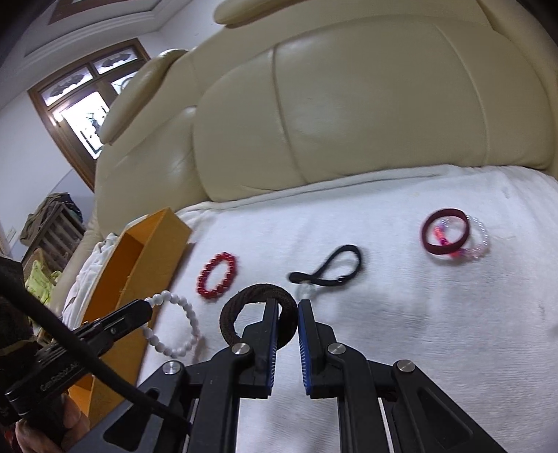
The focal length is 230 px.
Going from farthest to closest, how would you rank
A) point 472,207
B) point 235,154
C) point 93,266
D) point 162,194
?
point 93,266, point 162,194, point 235,154, point 472,207

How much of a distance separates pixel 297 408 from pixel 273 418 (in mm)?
20

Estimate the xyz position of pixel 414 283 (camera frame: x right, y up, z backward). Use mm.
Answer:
(107, -43, -151)

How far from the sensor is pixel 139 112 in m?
0.585

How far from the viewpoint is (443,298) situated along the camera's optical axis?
0.425 feet

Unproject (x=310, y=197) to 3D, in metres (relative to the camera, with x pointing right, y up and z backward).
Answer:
(0.043, 0.040, -0.300)

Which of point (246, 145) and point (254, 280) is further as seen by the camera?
point (246, 145)

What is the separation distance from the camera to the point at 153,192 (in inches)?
19.77

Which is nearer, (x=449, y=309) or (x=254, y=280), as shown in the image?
(x=449, y=309)

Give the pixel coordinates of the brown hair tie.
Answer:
[230, 303]

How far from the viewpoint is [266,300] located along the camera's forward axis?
12.0 cm

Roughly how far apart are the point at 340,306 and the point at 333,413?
0.279 ft

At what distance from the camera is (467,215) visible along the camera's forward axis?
0.536 feet

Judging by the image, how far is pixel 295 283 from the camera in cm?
20.3

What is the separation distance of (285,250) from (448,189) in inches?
7.89

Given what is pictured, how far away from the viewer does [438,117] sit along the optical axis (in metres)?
0.200

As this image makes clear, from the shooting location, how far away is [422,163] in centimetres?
23.3

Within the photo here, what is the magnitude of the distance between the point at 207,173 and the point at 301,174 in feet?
0.668
